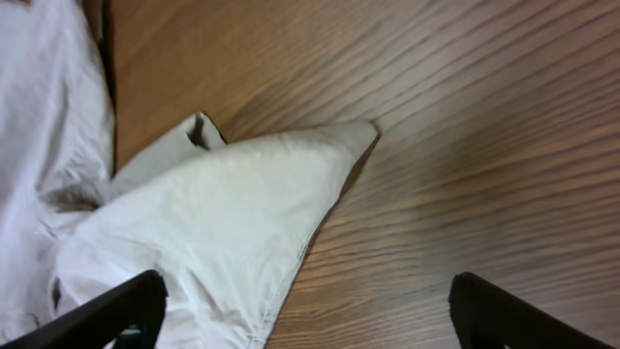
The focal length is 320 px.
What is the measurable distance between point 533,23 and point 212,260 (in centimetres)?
28.9

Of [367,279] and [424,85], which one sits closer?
[424,85]

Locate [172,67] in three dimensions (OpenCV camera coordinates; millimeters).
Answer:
(-123, -97, 287)

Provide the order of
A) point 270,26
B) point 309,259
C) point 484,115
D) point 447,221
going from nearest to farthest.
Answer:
1. point 484,115
2. point 447,221
3. point 270,26
4. point 309,259

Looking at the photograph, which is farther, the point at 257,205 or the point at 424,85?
the point at 257,205

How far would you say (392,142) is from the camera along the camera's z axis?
0.752 feet

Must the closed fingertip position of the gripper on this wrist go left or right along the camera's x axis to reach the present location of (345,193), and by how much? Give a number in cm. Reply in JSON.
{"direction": "right", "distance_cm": 3.1}

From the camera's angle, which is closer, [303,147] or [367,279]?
[303,147]

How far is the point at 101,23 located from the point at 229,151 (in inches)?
8.11

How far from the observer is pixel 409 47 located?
214 millimetres

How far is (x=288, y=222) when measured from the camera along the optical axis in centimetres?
25.0

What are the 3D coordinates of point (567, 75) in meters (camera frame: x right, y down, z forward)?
(0.155, -0.058, 0.185)

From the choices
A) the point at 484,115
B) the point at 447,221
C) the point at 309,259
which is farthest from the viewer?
the point at 309,259

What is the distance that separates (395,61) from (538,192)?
0.127 metres

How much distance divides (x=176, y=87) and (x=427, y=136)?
22.4 centimetres

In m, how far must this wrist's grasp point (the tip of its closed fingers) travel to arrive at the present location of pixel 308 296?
0.200

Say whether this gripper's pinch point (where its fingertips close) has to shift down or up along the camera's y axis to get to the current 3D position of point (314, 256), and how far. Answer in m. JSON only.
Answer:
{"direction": "down", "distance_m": 0.037}

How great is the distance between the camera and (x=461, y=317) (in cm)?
8.9

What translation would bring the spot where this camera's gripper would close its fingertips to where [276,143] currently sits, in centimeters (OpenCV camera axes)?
(-2.3, -5.7, 14.1)

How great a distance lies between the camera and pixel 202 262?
279 mm

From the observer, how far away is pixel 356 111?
23.5 centimetres

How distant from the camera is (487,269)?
0.727ft

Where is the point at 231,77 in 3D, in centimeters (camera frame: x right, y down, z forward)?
(-6.5, -8.2, 26.7)

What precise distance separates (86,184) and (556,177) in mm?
446

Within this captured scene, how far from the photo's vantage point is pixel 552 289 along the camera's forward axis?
20.9 cm

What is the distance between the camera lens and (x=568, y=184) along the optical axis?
195mm

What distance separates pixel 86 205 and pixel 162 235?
0.529ft
